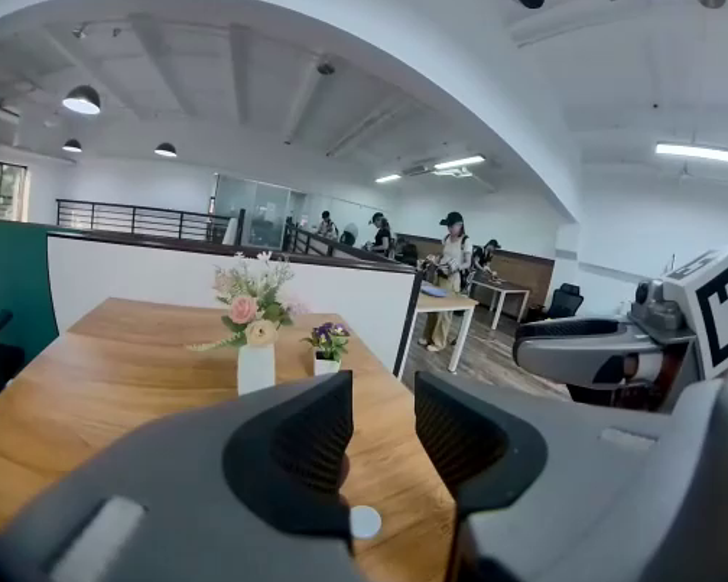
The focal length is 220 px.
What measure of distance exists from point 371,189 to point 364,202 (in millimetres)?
437

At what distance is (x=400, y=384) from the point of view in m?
0.596

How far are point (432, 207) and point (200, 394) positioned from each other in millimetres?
6050

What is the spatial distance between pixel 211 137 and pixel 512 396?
254.51 inches

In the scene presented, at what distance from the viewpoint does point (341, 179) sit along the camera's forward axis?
218.41 inches

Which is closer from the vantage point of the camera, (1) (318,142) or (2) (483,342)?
(2) (483,342)

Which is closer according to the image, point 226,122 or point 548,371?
point 548,371

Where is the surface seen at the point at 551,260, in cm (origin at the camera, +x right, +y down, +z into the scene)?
(350.4, -50.4, 323.1)

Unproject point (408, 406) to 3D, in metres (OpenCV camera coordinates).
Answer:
(0.105, 0.292, 0.513)

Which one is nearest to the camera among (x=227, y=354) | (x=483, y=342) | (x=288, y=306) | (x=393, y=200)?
(x=288, y=306)

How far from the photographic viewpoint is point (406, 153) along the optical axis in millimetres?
4592

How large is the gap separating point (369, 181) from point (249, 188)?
3237 mm

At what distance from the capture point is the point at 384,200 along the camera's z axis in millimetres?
5726

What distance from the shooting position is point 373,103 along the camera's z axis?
292.5cm

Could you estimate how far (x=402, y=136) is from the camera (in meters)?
3.819

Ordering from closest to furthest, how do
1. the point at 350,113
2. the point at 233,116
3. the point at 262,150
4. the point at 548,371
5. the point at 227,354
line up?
the point at 548,371, the point at 227,354, the point at 350,113, the point at 233,116, the point at 262,150

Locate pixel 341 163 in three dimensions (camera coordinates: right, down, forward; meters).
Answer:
(-0.676, -3.480, 5.426)

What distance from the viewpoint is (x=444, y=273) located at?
7.026 feet

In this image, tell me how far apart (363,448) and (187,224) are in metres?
6.137

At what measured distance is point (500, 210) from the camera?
13.035 ft

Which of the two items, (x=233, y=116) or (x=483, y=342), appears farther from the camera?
(x=233, y=116)

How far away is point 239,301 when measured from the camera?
27.9 centimetres

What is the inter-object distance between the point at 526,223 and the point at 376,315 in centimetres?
423.3
